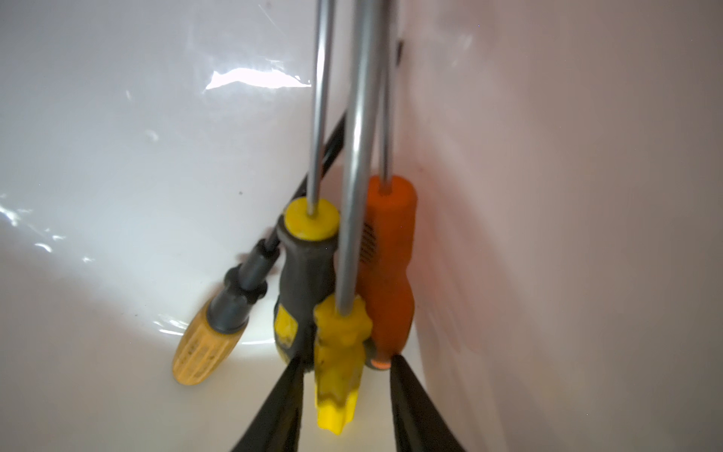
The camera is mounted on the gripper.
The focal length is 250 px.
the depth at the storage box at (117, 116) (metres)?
Approx. 0.093 metres
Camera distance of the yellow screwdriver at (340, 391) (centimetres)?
Approx. 8.7 centimetres
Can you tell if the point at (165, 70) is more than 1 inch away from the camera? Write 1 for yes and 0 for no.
1
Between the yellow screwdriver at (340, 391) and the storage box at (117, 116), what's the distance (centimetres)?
Approx. 12.2 centimetres
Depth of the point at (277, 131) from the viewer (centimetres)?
Approx. 9.3 centimetres
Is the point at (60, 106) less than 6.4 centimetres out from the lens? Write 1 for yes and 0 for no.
0
